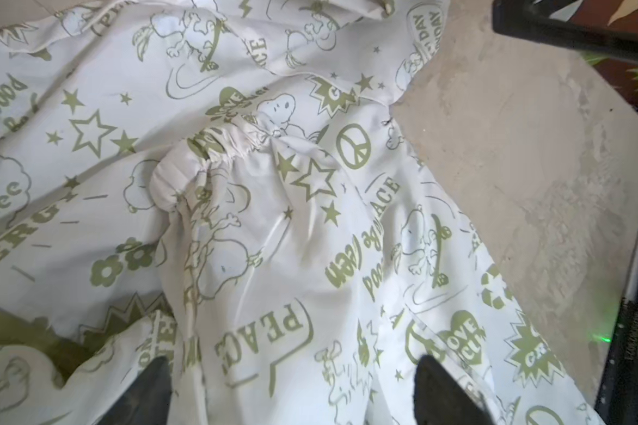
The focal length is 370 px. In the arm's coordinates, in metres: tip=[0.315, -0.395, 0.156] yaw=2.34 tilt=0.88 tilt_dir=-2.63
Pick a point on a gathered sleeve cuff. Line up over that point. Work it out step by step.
Gathered sleeve cuff: at (204, 166)
Going straight down, the gripper lands at: (252, 360)
Error right in the picture: about -0.023 m
Error up in the picture: about 0.087 m
Picture right, in the arm's axes = (cos(yaw), sin(yaw)) = (cos(2.34), sin(2.34)) = (-0.696, 0.718)
Picture up, in the arm's axes = (-sin(yaw), cos(yaw)) = (-0.718, -0.696)
Move = error right * picture right + error up * picture up = -0.023 * (-0.696, 0.718) + 0.087 * (-0.718, -0.696) = (-0.046, -0.077) m
New position = tip + move = (0.315, -0.395) + (-0.046, -0.077) = (0.269, -0.472) m
Length of the move = sqrt((-0.046)^2 + (-0.077)^2) = 0.090 m
Already lined up (within 0.02 m)? 0.090 >= 0.02, so no
